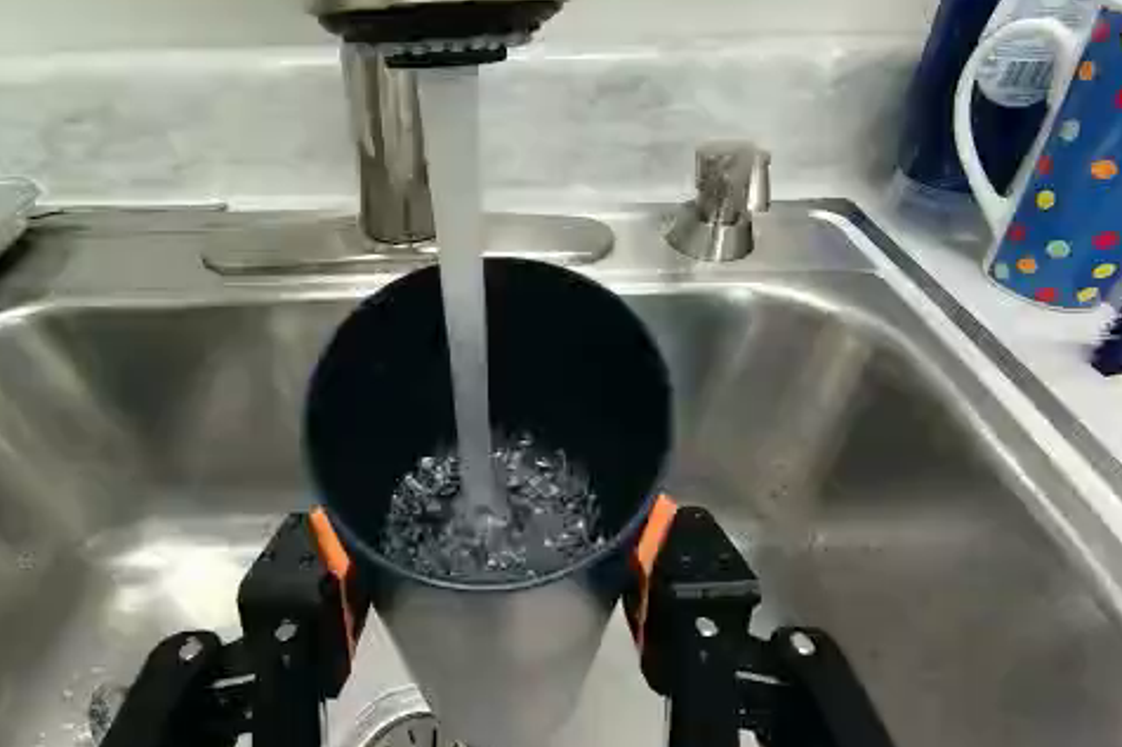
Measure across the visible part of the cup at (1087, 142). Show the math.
Actual span ≈ 13.5 cm
Edges: (1087, 34), (1087, 307)
Span in the image = 307 - 34 = 273 px
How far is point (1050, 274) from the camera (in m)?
0.29
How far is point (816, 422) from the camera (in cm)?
33.3
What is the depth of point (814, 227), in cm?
37.0
